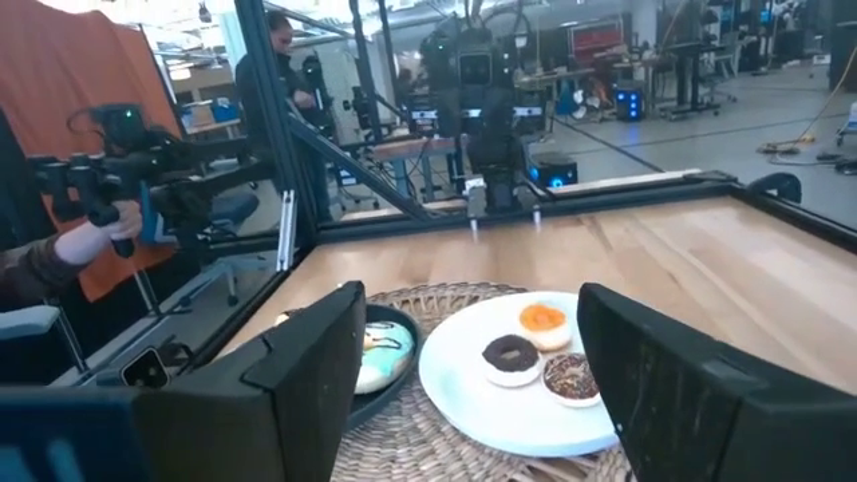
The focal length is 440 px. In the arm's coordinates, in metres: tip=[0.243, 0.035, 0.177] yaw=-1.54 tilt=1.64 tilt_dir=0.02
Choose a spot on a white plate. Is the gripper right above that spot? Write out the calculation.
White plate: pixel (513, 419)
Going straight down, the gripper lands: below the picture
Gap right in the picture ≈ 0.023 m
Gap up in the picture ≈ 0.163 m
Picture right, in the arm's axes = (cos(yaw), sin(yaw)) = (cos(-1.54), sin(-1.54)) = (0.031, -1.000)
Picture up, in the arm's axes = (-sin(yaw), cos(yaw)) = (1.000, 0.031)
Move = gap right · picture right + gap up · picture up = 0.023 · (0.031, -1.000) + 0.163 · (1.000, 0.031) = (0.164, -0.018) m
New position = tip + move = (0.243, 0.035) + (0.164, -0.018) = (0.407, 0.017) m
Length of the move = √(0.164² + (-0.018)²) = 0.165 m
Lined up (within 0.02 m)? 0.165 ≥ 0.02, so no
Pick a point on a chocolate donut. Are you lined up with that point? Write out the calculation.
Chocolate donut: pixel (510, 354)
Going straight down, the gripper lands: below the picture
Gap right in the picture ≈ 0.034 m
Gap up in the picture ≈ 0.225 m
Picture right, in the arm's axes = (cos(yaw), sin(yaw)) = (cos(-1.54), sin(-1.54)) = (0.031, -1.000)
Picture up, in the arm's axes = (-sin(yaw), cos(yaw)) = (1.000, 0.031)
Move = gap right · picture right + gap up · picture up = 0.034 · (0.031, -1.000) + 0.225 · (1.000, 0.031) = (0.226, -0.027) m
New position = tip + move = (0.243, 0.035) + (0.226, -0.027) = (0.469, 0.008) m
Length of the move = √(0.226² + (-0.027)²) = 0.228 m
Lined up (within 0.02 m)? 0.228 ≥ 0.02, so no
